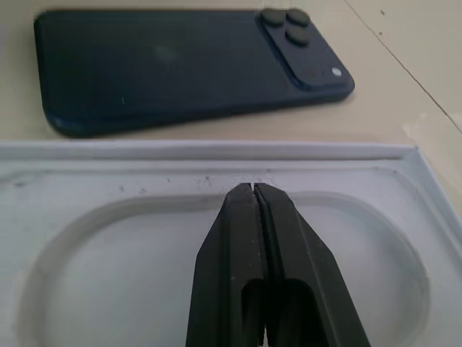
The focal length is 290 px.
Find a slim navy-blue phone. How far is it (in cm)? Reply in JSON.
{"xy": [180, 68], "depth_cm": 14.6}
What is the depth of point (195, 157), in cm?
11.2
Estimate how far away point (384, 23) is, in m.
0.23
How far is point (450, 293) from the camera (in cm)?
10.9
